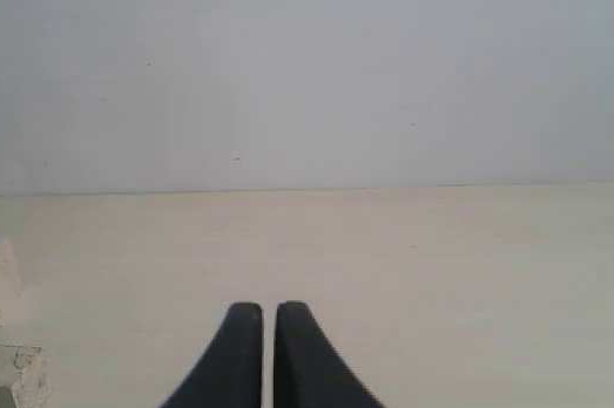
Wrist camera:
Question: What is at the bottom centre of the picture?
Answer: The two dark fingers of a gripper are at the bottom centre.

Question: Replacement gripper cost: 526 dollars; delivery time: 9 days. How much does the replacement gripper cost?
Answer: The replacement gripper costs 526 dollars.

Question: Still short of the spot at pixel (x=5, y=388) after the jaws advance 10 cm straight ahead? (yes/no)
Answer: Yes.

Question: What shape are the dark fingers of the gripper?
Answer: They are long and tapered, narrowing toward their blunt tips.

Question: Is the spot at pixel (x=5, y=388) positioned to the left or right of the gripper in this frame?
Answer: Left.

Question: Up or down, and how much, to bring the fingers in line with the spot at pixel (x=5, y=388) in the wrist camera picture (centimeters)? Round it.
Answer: Down 18 cm.

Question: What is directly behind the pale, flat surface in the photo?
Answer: A plain whitish wall is directly behind the pale surface.

